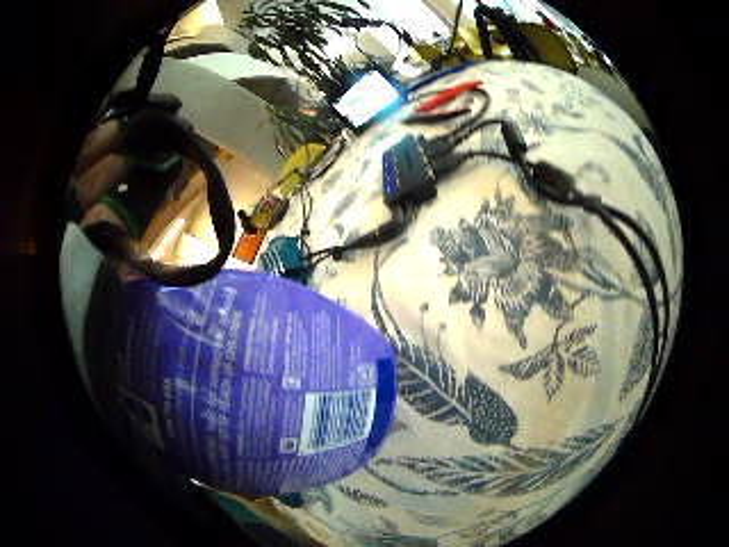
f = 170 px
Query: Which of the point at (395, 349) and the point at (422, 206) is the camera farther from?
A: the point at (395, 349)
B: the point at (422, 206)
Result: B
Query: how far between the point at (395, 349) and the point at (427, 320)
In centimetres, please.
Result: 2.6 centimetres.
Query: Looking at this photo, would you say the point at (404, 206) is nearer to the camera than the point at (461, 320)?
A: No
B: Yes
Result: A
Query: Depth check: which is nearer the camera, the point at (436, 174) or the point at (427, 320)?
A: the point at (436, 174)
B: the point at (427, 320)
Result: B
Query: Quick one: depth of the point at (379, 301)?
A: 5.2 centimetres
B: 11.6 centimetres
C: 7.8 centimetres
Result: B
